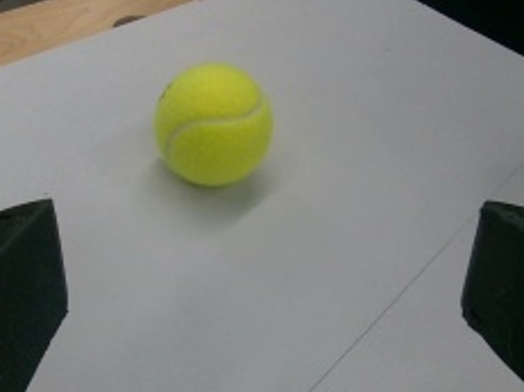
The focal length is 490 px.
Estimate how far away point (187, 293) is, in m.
0.25
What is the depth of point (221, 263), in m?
0.26
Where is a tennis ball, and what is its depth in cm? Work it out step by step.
Location: (214, 116)
Opposite edges: (213, 64), (213, 184)
Apparent span = 184 - 64 = 120 px
True span ≈ 6.2 cm
Depth = focal length × true span / apparent span = 490 × 6.2 / 120 = 25.3 cm
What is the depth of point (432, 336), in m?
0.25
